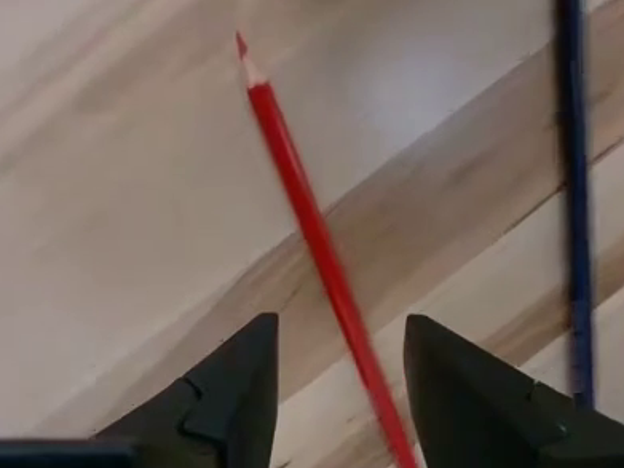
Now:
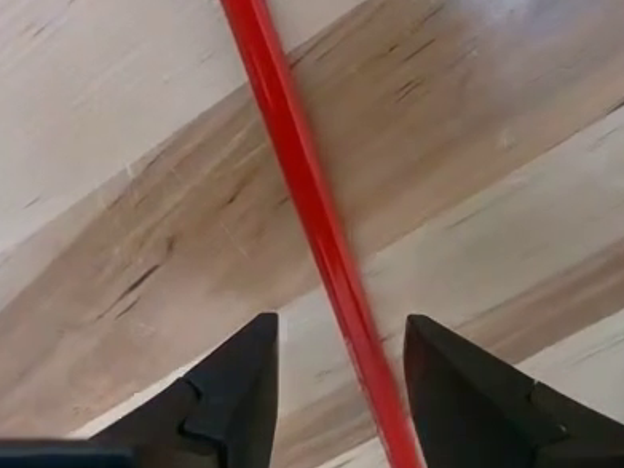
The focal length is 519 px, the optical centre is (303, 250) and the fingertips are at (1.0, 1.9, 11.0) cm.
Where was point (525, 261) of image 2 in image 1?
[472, 326]
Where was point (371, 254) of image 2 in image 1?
[375, 332]
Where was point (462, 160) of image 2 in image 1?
[425, 268]
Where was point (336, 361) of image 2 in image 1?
[359, 408]
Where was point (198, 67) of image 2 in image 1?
[268, 223]
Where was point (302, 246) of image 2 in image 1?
[333, 328]
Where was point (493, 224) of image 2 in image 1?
[449, 305]
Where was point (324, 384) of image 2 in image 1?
[353, 425]
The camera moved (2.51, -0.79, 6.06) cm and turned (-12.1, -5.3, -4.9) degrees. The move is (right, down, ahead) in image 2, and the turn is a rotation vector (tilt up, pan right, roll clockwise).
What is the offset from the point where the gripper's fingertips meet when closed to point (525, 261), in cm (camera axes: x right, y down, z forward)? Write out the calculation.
Match in image 1: (472, 326)
Lens distortion: small
With the camera's turn undone = (472, 326) rotated by (12.1, 5.3, 4.9) degrees = (522, 233)
Parallax in y = 233 - 261 = -28 px
Pixels from centre = 233 - 250 = -17 px
Depth = (focal length · move down - pixels from centre · move ahead) / parallax = (519 · (-0.79) - (-17) · 6.06) / (-28) = (-410.01 - (-103.02)) / (-28) = -306.99 / (-28) = 11.0 cm
Right of the camera = (x - centre x) · depth / focal length = (525 - 303) · 11.0 / 519 = 4.7 cm
Down from the camera = (y - centre y) · depth / focal length = (261 - 250) · 11.0 / 519 = 0.2 cm
From the fingertips = (right, down, depth) - fingertips = (4.7, 0.2, 11.0) - (1.0, 1.9, 11.0) = (3.7, -1.7, 0.0) cm
Would closing now pinch that exact spot? maybe
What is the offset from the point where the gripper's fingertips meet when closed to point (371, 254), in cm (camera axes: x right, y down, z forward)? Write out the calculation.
Match in image 1: (375, 332)
Lens distortion: small
With the camera's turn undone = (375, 332) rotated by (12.1, 5.3, 4.9) degrees = (421, 230)
Parallax in x = 421 - 371 = 50 px
Pixels from centre = 421 - 303 = 118 px
Depth = (focal length · move right - pixels from centre · move ahead) / parallax = (519 · 2.51 - 118 · 6.06) / 50 = (1302.69 - 715.08) / 50 = 587.61 / 50 = 11.8 cm
Right of the camera = (x - centre x) · depth / focal length = (371 - 303) · 11.8 / 519 = 1.5 cm
Down from the camera = (y - centre y) · depth / focal length = (254 - 250) · 11.8 / 519 = 0.1 cm
From the fingertips = (right, down, depth) - fingertips = (1.5, 0.1, 11.8) - (1.0, 1.9, 11.0) = (0.5, -1.8, 0.8) cm
Would closing now pinch that exact spot? maybe
